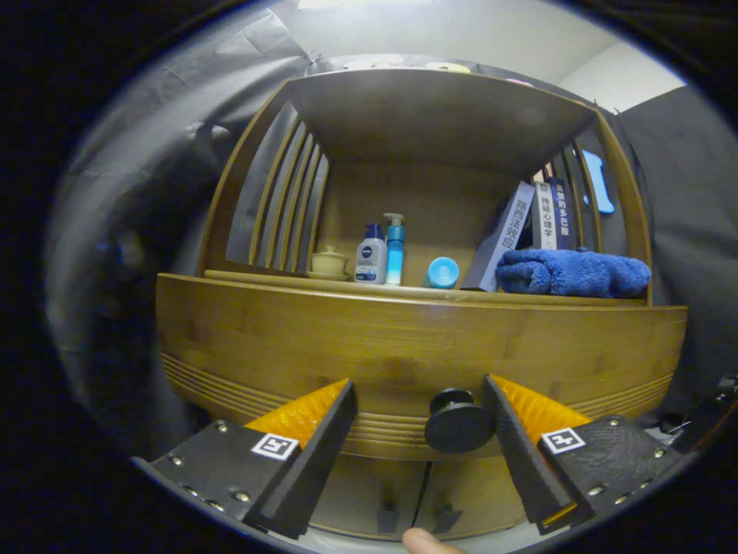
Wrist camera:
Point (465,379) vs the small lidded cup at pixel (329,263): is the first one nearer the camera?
Yes.
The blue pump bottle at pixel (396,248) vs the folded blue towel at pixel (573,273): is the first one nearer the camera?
No.
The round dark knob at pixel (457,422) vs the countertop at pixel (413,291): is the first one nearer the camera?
Yes.
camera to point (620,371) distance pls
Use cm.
14.3 cm.
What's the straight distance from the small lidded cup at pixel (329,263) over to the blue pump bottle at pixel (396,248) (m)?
0.136 m.
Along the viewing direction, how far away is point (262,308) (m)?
0.207 m.
